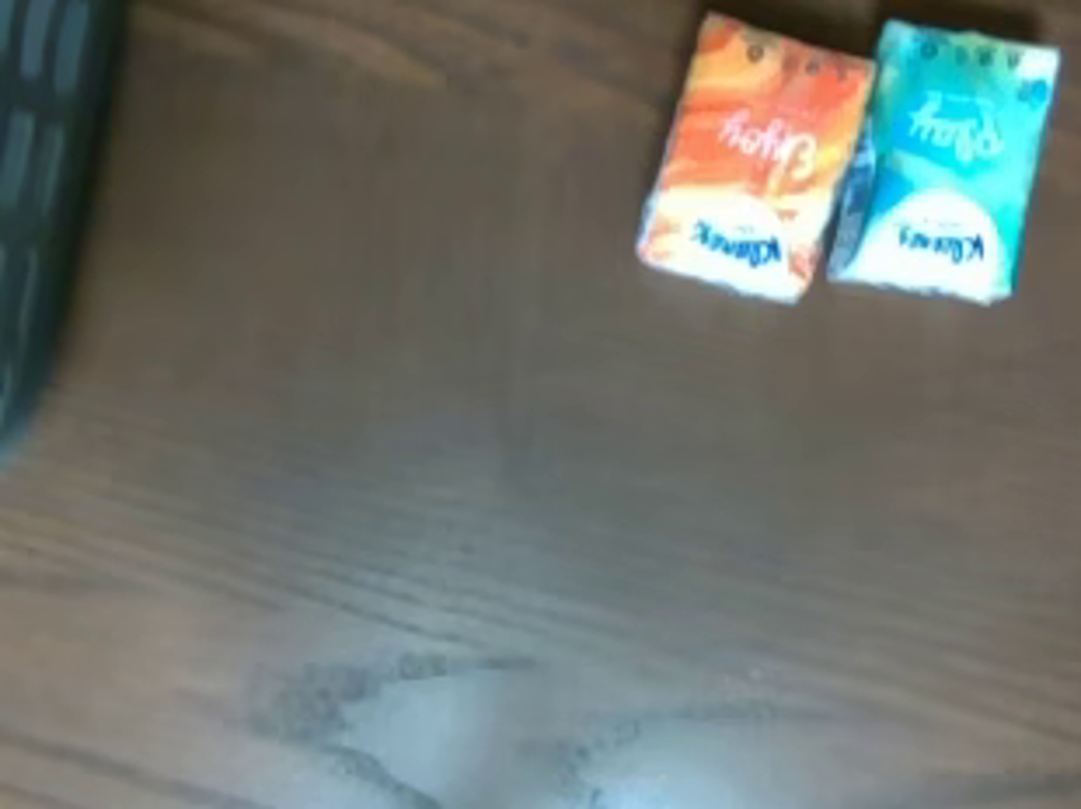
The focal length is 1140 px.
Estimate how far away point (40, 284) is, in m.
0.348
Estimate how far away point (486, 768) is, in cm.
39.3
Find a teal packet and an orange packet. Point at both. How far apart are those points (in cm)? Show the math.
Teal packet: pixel (932, 210), depth: about 32.7 cm
Orange packet: pixel (772, 109), depth: about 33.0 cm
Gap in the image plane: about 5.5 cm
Depth gap = 33.0 - 32.7 = 0.3 cm
Total distance = sqrt(gap in the image plane^2 + depth gap^2) = sqrt(5.5^2 + 0.3^2) = 5.5 cm
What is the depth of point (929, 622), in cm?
37.9
